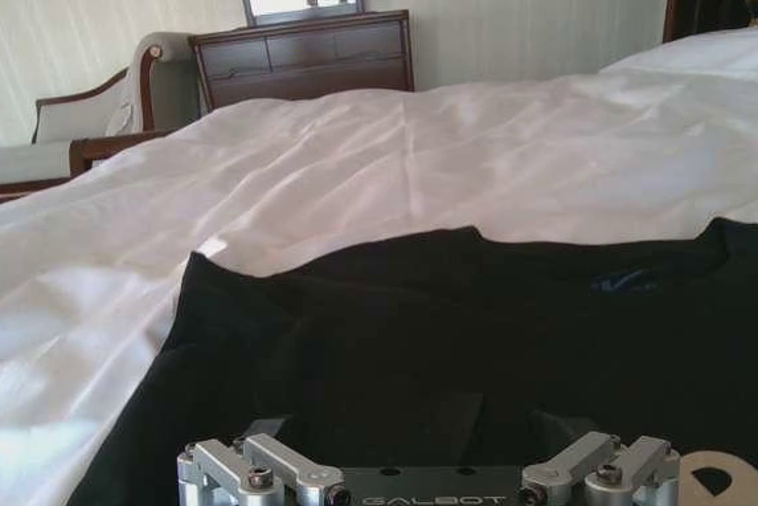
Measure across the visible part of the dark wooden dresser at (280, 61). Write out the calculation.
Actual size ≈ 108.6 cm
Endpoints: (200, 69), (411, 50)
Size in pixels = √((411 - 200)² + (69 - 50)²) = 212 px
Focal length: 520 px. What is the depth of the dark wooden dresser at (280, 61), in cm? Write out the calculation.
Depth = focal length × actual size / size in pixels = 520 × 108.6 / 212 = 266.4 cm
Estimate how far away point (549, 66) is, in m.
3.099
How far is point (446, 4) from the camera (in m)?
2.946
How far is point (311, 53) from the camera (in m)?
2.643
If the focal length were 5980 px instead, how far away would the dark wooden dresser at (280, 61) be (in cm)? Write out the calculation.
Depth = focal length × actual size / size in pixels = 5980 × 108.6 / 212 = 3063.3 cm
